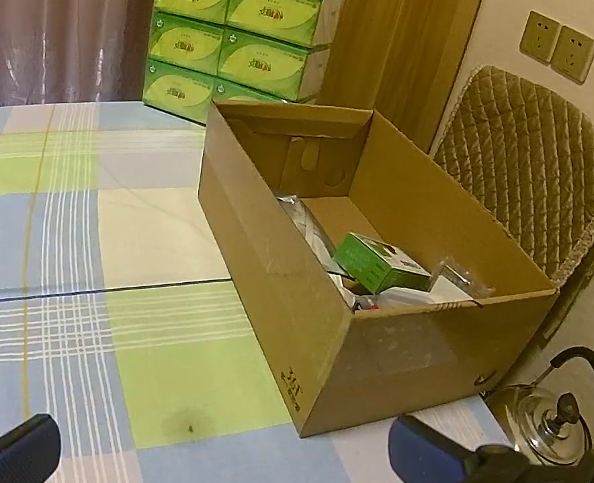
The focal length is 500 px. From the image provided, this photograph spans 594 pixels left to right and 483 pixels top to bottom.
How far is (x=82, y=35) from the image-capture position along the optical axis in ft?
4.658

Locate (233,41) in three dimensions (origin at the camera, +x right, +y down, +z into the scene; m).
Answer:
(-0.084, -0.293, 0.688)

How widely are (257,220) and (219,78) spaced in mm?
391

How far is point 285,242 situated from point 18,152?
0.453m

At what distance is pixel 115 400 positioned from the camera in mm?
348

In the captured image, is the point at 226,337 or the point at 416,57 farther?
the point at 416,57

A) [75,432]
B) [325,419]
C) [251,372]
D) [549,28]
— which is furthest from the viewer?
[549,28]

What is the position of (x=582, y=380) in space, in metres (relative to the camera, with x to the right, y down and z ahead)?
(0.525, 0.230, 0.775)

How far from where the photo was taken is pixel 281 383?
1.279 ft

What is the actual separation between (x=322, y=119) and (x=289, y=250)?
10.93 inches

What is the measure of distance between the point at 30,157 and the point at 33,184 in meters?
0.071

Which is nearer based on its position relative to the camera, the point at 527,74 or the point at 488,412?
the point at 488,412

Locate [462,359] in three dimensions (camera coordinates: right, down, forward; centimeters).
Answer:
(13.4, 9.0, 37.8)

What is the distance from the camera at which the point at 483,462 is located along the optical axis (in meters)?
0.090

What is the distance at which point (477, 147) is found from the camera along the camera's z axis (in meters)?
0.949

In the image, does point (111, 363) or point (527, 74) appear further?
point (527, 74)

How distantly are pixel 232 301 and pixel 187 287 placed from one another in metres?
0.045

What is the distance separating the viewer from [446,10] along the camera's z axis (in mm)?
944

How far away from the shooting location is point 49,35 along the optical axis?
1.369 m

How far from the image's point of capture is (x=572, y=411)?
1.993 ft

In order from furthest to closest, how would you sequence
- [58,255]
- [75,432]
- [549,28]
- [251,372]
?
[549,28], [58,255], [251,372], [75,432]

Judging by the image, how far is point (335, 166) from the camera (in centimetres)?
64.2

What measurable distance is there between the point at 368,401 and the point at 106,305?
24.3 cm
